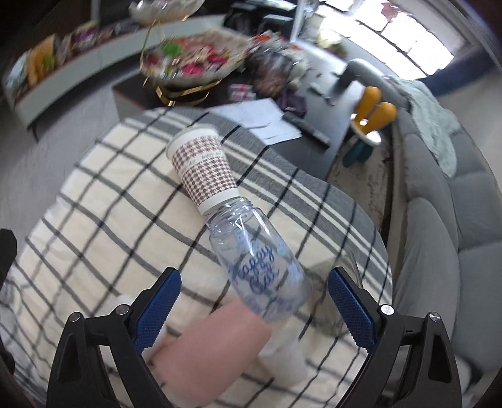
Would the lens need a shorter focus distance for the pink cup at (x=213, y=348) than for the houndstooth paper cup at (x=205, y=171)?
yes

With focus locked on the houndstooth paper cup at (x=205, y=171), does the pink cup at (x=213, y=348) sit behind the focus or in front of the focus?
in front of the focus

